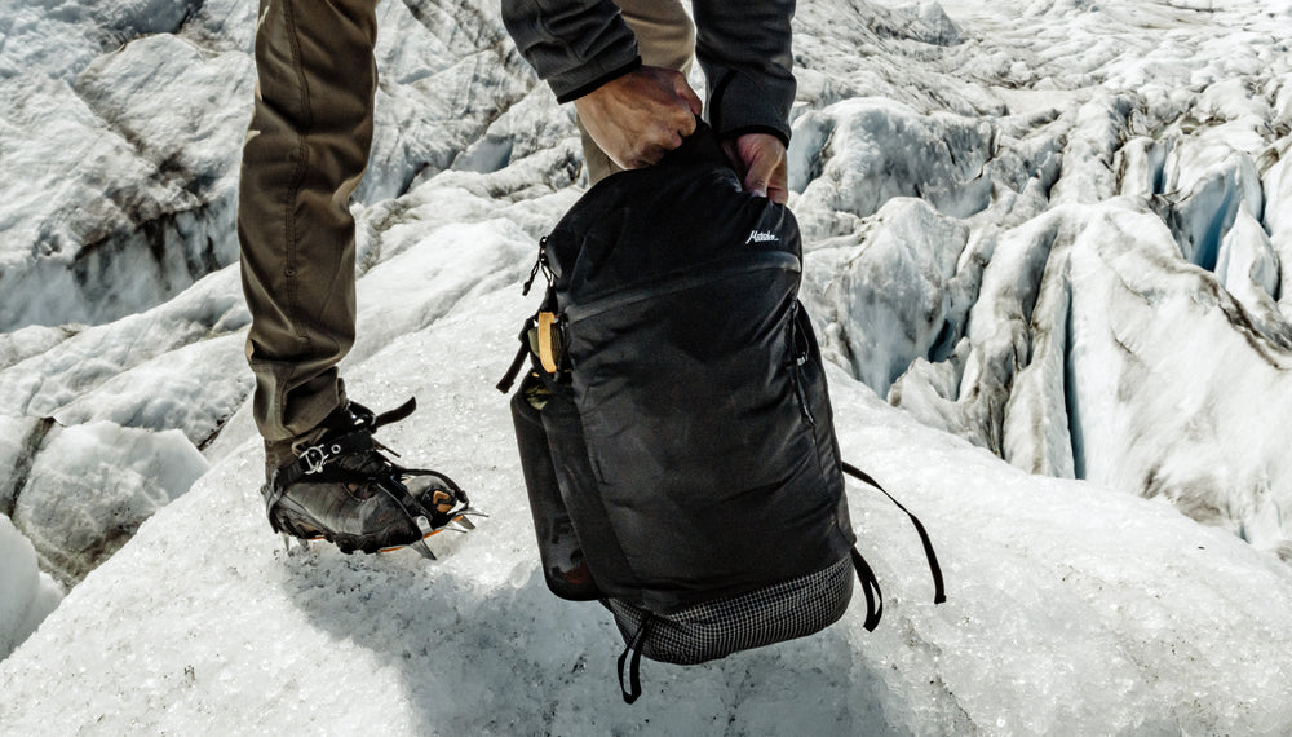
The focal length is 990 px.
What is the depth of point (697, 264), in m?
0.913
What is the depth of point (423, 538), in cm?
119.9
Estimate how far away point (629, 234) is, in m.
0.927
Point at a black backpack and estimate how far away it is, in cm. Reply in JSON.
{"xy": [685, 420], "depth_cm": 91.7}
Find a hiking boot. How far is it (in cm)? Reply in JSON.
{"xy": [357, 488], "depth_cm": 120.9}
